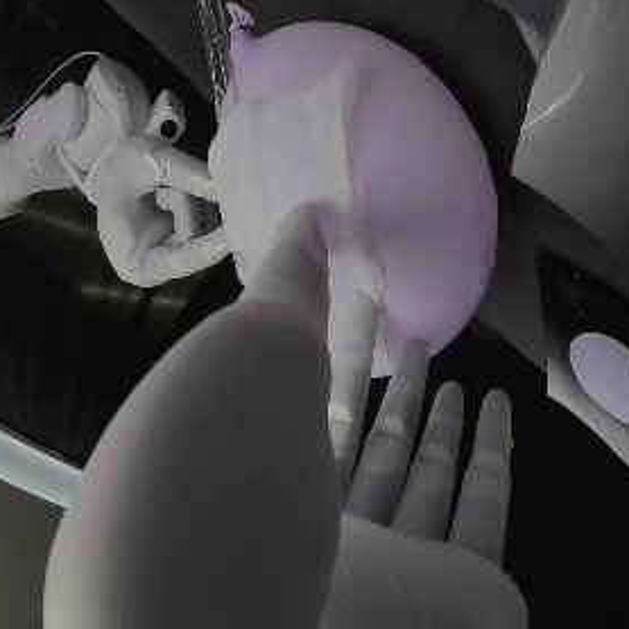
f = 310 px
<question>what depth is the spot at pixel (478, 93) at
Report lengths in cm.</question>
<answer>14.0</answer>
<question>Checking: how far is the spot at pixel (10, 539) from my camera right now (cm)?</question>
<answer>82.6</answer>
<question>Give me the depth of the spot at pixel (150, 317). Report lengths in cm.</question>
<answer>128.6</answer>
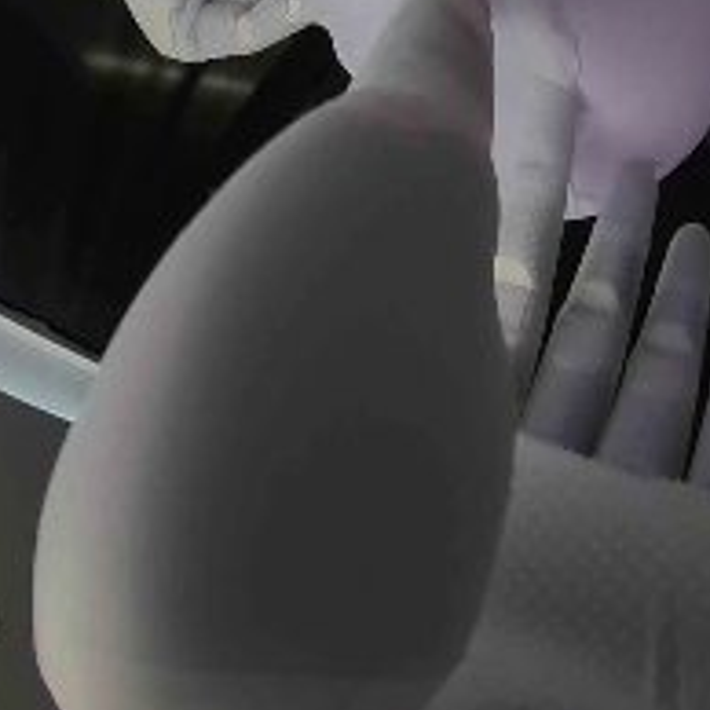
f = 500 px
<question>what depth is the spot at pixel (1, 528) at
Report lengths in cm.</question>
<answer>135.3</answer>
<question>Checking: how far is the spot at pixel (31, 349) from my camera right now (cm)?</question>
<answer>159.3</answer>
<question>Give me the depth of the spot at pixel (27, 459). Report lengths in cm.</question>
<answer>149.4</answer>
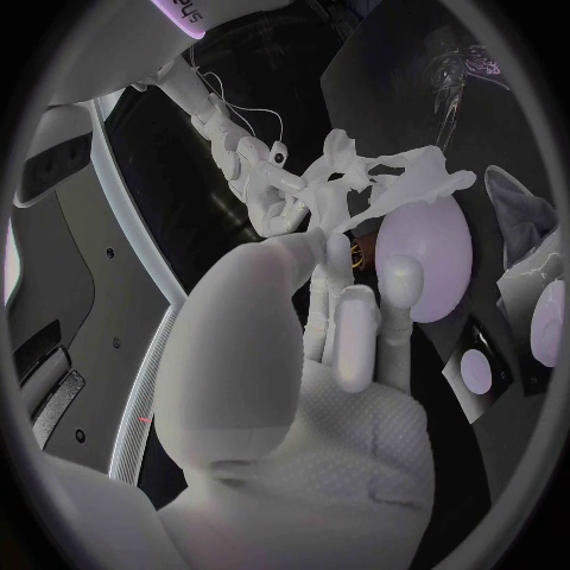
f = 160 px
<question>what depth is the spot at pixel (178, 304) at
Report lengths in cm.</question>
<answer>147.5</answer>
